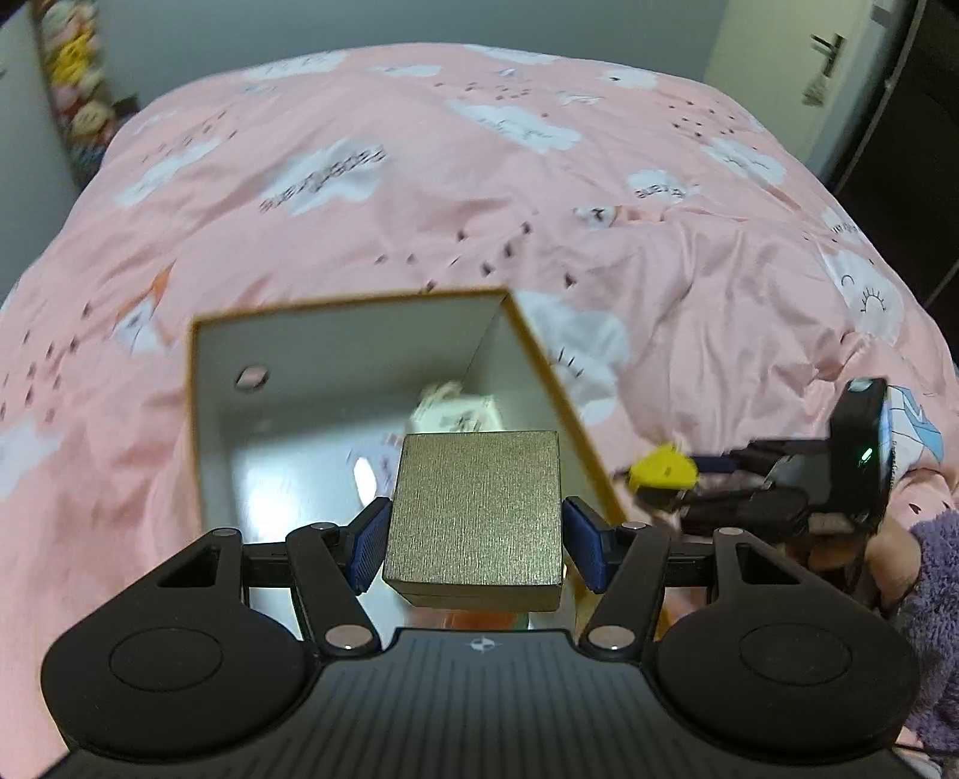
Since the flat olive-gold square box located at column 477, row 516 won't move, the tape measure must go to the left in the image to meet it.
The horizontal direction the open orange box located at column 336, row 354 must move in the image to reach the tape measure is right.
In distance from the camera, the tape measure compared with the flat olive-gold square box located at column 477, row 516 is farther.
In this shot, the vertical image direction of the open orange box located at column 336, row 354 with respect to the flat olive-gold square box located at column 477, row 516 is up.
the flat olive-gold square box located at column 477, row 516 is the destination; in depth from the camera, the open orange box located at column 336, row 354 goes closer
The way the tape measure must go, vertically in the frame, to land at the open orange box located at column 336, row 354 is up.
